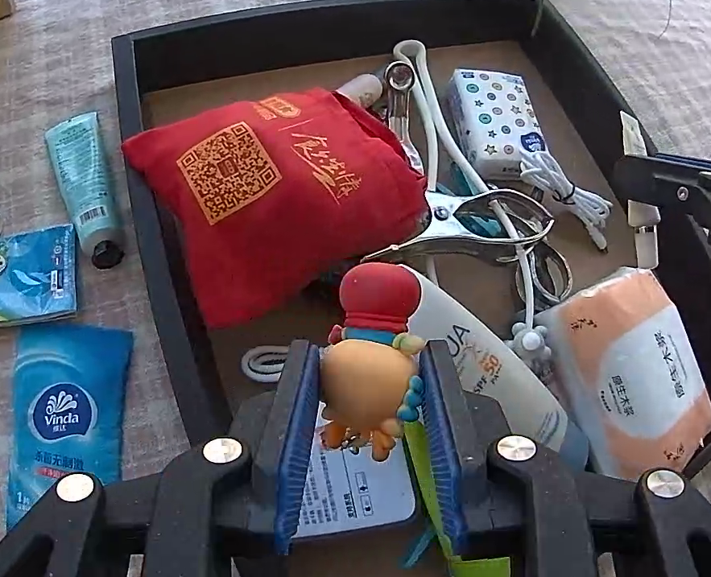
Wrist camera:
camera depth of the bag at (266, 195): 19.3 cm
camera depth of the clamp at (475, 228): 24.7 cm
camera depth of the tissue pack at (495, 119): 28.2 cm
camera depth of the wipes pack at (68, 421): 20.9 cm
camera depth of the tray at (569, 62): 31.6 cm
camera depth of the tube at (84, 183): 23.8 cm
